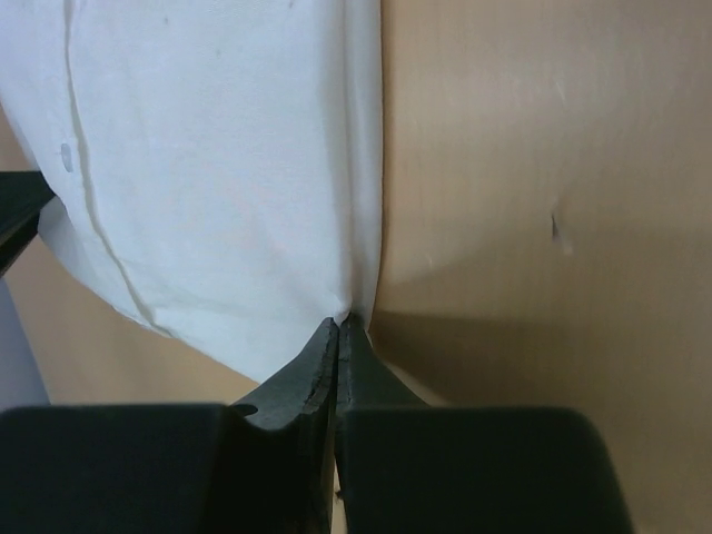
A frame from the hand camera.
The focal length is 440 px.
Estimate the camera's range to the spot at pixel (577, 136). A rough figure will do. Roughly 8 centimetres
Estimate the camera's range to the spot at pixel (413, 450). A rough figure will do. Roughly 3 centimetres
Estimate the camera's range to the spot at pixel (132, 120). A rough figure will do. Roughly 19 centimetres
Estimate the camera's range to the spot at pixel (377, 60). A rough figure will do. Roughly 11 centimetres
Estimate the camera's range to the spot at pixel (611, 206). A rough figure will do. Roughly 8 centimetres
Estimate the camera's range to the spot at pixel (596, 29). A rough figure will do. Roughly 8 centimetres
